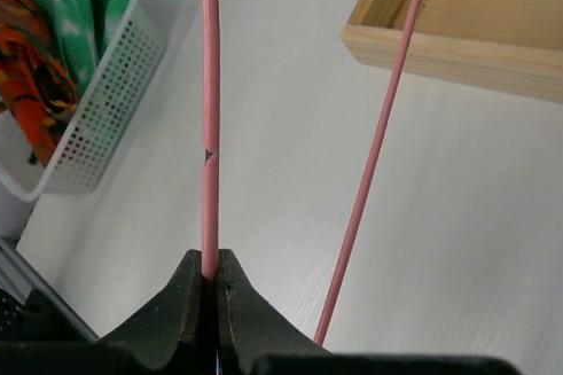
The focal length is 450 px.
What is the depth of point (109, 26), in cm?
65.5
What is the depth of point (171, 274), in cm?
55.7
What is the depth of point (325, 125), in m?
0.480
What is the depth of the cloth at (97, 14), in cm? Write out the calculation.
Real size: about 11.1 cm
Edges: (55, 33), (129, 1)
Size in the image = sqrt((129 - 55)^2 + (33 - 1)^2) = 81 px
Depth = focal length * real size / size in the image = 450 * 11.1 / 81 = 61.7 cm
